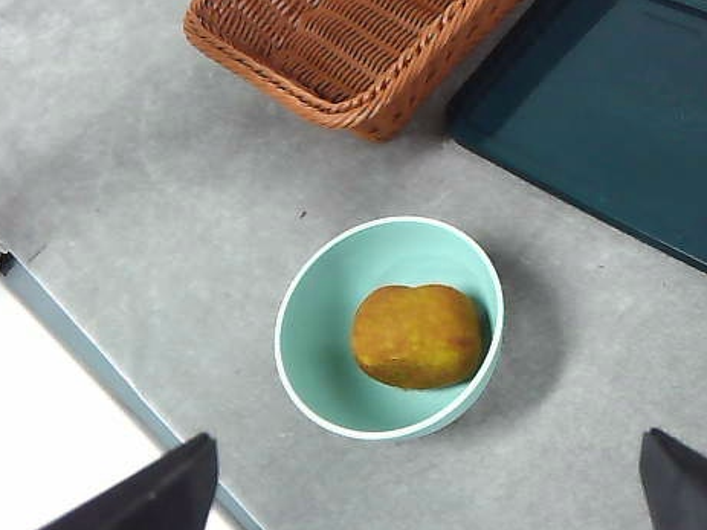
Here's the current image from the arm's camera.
Getting the TCP in line with the dark flat tray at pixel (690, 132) takes 5.9 inches right and 0.5 inches up.
Aligning the TCP with the bowl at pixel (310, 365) requires a shift to the left.
Only counting the approach direction, the bowl is forward of the fingertip plane by 8.5 inches.
Along the tool axis, the dark flat tray sits beyond the tool tip by 11.8 inches.
